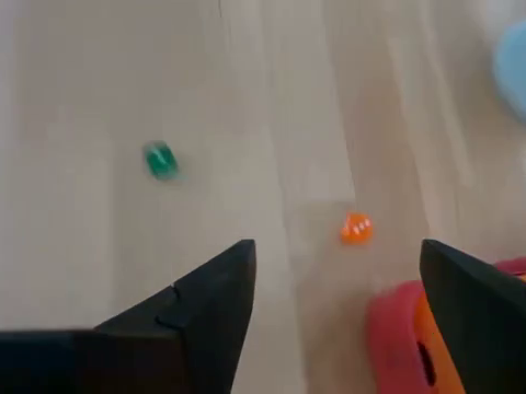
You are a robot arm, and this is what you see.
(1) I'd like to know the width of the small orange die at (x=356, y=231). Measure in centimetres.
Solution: A gripper closing on the small orange die at (x=356, y=231) needs an opening of about 1.8 cm.
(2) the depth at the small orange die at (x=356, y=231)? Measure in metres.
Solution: The depth of the small orange die at (x=356, y=231) is 0.213 m.
